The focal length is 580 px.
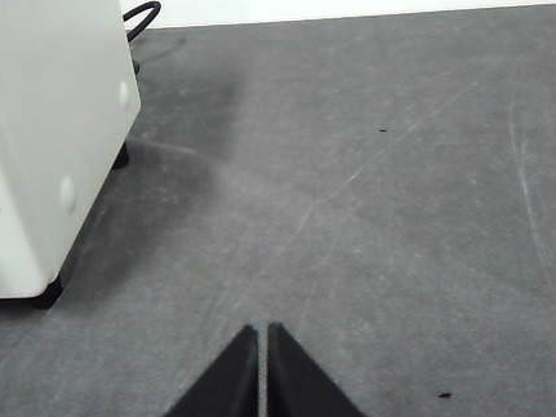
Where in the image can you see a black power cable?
(147, 21)

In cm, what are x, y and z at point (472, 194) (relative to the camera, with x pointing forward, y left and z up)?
(36.9, -12.2, 0.9)

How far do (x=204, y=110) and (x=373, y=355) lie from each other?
0.983ft

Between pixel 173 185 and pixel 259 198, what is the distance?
65 mm

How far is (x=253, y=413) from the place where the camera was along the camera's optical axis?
0.108 meters

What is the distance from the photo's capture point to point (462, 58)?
556mm

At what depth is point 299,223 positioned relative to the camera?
0.354 meters

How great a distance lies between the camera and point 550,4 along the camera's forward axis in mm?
676

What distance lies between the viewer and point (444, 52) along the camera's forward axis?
1.887 feet

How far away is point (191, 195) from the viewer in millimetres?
388

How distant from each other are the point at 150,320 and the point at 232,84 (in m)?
0.307

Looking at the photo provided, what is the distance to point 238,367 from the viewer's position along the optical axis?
10.0 cm

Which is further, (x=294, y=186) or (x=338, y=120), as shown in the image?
(x=338, y=120)

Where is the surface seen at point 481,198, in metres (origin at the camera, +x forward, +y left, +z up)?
(0.365, -0.126, 0.006)

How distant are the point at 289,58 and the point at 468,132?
22.2 centimetres

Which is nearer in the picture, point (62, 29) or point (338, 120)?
point (62, 29)

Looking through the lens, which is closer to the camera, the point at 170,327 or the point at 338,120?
the point at 170,327

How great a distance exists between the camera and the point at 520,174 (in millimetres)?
383
